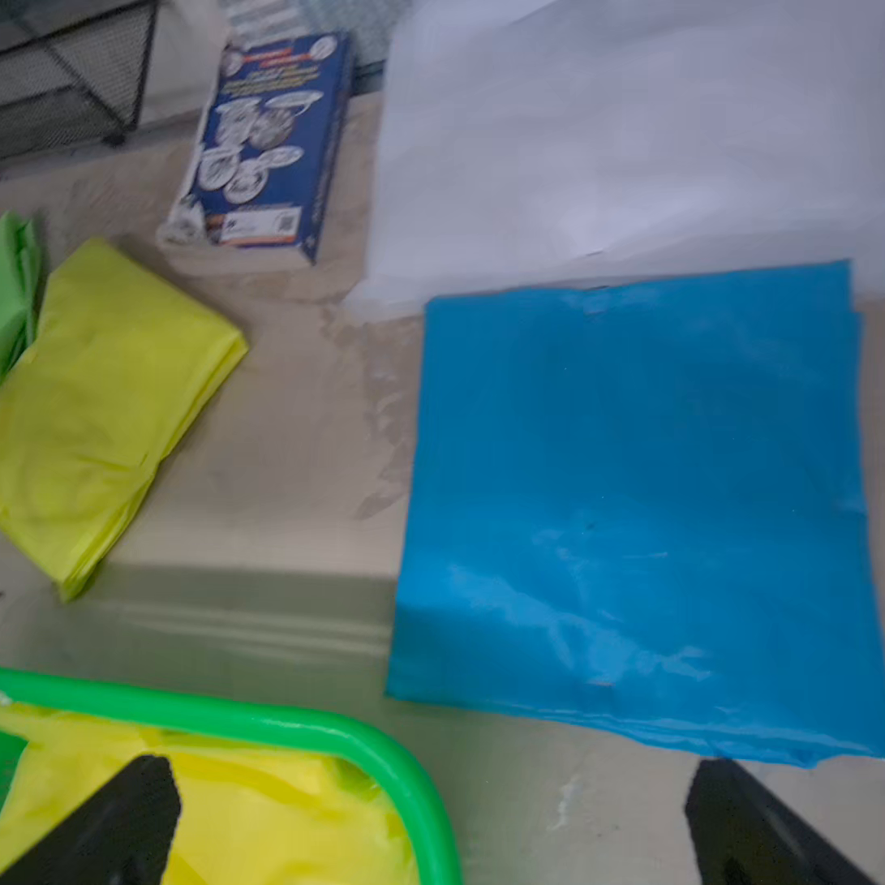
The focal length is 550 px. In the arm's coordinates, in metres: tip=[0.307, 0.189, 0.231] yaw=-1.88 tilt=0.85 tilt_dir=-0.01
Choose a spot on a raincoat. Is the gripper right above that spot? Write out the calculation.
Raincoat: pixel (269, 842)
Going straight down, the gripper lands at: (565, 726)
Offset right in the image ≈ -0.147 m
Offset up in the image ≈ -0.052 m
Image right, in the arm's axes = (cos(yaw), sin(yaw)) = (cos(-1.88), sin(-1.88)) = (-0.304, -0.953)
Image up, in the arm's axes = (-sin(yaw), cos(yaw)) = (0.953, -0.304)
Move = offset right × image right + offset up × image up = -0.147 × (-0.304, -0.953) + (-0.052) × (0.953, -0.304) = (-0.005, 0.156) m
Goal = tip + move = (0.307, 0.189) + (-0.005, 0.156) = (0.302, 0.345) m
Length of the move = √((-0.005)² + 0.156²) = 0.156 m
Lined up (within 0.02 m)? 0.156 ≥ 0.02, so no
